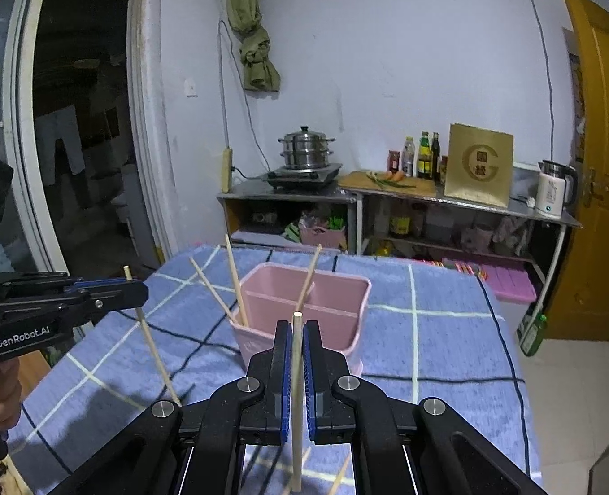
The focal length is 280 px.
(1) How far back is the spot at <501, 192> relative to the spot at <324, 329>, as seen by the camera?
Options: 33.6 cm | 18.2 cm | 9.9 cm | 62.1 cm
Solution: 62.1 cm
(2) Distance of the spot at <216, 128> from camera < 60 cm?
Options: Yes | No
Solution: No
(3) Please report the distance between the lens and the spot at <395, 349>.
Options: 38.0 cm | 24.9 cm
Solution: 38.0 cm
